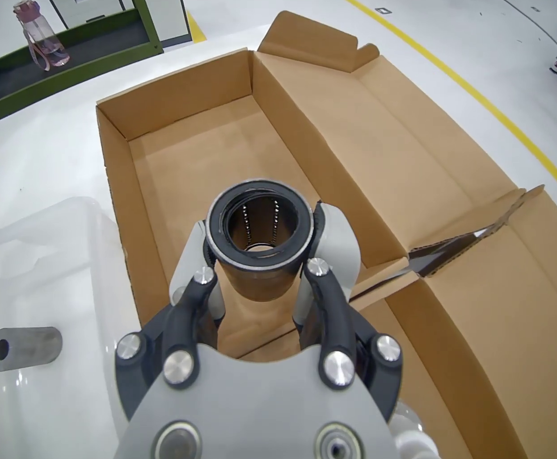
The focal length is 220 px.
Q1. If I'm looking through this camera, how far away is the surface at (x=285, y=263), in cm? Answer in JSON.
A1. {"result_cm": 9.5}

Q2. Is the surface at (x=435, y=267) less than 30 cm away from where the picture was taken? Answer in JSON.
A2. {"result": true}

Q3. Does the surface at (x=267, y=449) or the surface at (x=77, y=143) sit farther from the camera? Answer in JSON.
A3. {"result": "surface at (x=77, y=143)"}

